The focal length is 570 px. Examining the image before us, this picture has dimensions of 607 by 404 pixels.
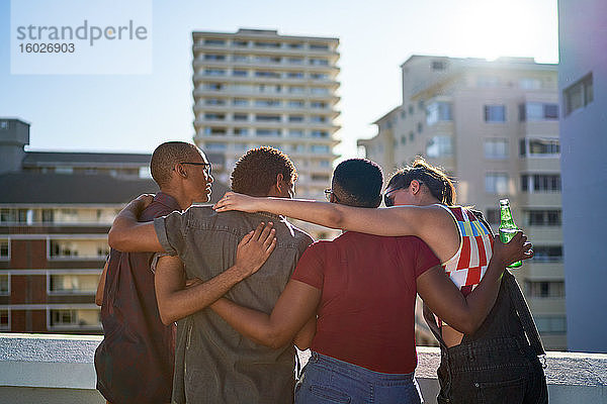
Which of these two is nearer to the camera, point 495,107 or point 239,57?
point 495,107

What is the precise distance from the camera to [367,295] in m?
1.44

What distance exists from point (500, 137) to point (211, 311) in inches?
1341

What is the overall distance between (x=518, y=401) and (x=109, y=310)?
1221 millimetres

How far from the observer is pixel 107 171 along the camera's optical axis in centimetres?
4762

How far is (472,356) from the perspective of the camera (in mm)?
1600

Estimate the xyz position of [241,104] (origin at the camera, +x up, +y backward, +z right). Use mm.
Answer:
(10066, -58688, -6415)

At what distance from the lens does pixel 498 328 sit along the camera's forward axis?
162 centimetres

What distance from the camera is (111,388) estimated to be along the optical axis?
1.75 metres

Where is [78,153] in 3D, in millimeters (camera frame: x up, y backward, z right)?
(4205, -48781, -19292)

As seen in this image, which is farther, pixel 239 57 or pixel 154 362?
pixel 239 57

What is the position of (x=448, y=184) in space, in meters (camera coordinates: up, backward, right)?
(0.06, -1.83, 0.47)

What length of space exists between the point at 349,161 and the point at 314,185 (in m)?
56.1

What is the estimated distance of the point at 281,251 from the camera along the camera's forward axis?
5.03ft

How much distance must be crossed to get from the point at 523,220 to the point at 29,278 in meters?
29.4

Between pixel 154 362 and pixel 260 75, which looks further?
pixel 260 75

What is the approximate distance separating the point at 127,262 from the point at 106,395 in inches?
17.1

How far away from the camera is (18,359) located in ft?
7.32

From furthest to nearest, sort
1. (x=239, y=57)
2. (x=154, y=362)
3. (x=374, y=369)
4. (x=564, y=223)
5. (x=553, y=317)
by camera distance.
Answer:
(x=239, y=57), (x=553, y=317), (x=564, y=223), (x=154, y=362), (x=374, y=369)

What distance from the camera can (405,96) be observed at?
40531 millimetres

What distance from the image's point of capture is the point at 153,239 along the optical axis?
1.53 m

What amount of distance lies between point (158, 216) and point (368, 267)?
0.69 m

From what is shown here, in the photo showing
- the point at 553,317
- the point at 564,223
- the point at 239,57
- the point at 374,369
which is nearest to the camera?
the point at 374,369
